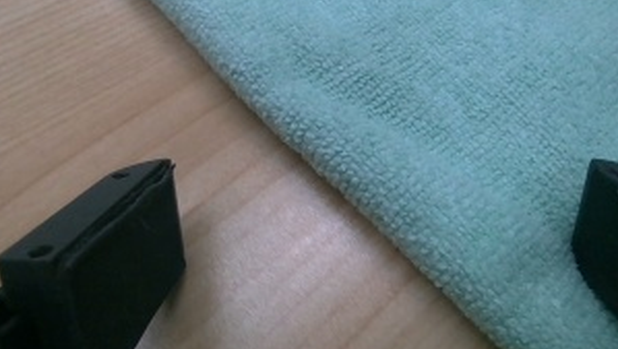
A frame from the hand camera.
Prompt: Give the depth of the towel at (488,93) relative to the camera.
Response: In camera coordinates, the towel at (488,93) has a depth of 0.104 meters.

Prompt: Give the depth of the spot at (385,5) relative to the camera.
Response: In camera coordinates, the spot at (385,5) has a depth of 0.118 meters.

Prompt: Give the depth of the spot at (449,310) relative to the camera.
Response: In camera coordinates, the spot at (449,310) has a depth of 0.090 meters.

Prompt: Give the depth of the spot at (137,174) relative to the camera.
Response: In camera coordinates, the spot at (137,174) has a depth of 0.084 meters.

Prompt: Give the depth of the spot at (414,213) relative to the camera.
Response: In camera coordinates, the spot at (414,213) has a depth of 0.089 meters.

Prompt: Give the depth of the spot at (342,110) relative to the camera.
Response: In camera coordinates, the spot at (342,110) has a depth of 0.101 meters.

